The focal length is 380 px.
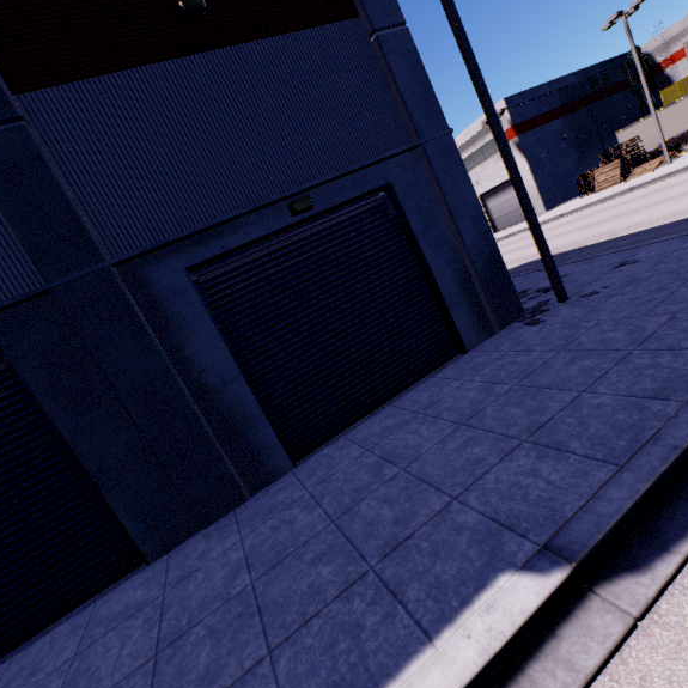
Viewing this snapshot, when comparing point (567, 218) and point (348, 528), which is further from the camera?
point (567, 218)

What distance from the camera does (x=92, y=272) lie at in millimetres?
6471

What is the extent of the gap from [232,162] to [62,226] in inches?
125

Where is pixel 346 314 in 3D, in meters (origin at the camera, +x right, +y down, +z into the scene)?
(0.06, -0.67, 8.70)

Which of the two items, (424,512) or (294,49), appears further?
(294,49)

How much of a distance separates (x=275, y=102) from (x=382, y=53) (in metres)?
2.82

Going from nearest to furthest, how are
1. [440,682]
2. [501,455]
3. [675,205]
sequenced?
[440,682]
[501,455]
[675,205]

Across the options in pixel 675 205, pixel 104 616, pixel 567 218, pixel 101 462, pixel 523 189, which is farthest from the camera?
pixel 567 218

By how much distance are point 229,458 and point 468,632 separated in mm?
5444

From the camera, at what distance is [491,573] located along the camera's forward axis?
338 cm

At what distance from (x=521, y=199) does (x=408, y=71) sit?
154 inches

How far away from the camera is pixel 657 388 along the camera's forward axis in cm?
468

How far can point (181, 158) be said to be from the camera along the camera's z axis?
7226 mm

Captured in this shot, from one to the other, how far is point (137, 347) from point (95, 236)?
1999mm

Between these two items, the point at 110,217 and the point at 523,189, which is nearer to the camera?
the point at 110,217

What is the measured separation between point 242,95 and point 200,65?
860mm

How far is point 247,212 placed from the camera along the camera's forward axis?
745 centimetres

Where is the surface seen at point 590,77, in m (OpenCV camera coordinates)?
(25.16, -27.15, 39.16)

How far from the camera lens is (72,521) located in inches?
265

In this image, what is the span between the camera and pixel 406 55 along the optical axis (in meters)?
8.81

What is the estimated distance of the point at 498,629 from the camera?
2.87 metres

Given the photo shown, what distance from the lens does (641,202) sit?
1872cm

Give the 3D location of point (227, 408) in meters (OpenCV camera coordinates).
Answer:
(-2.23, 1.25, 7.40)
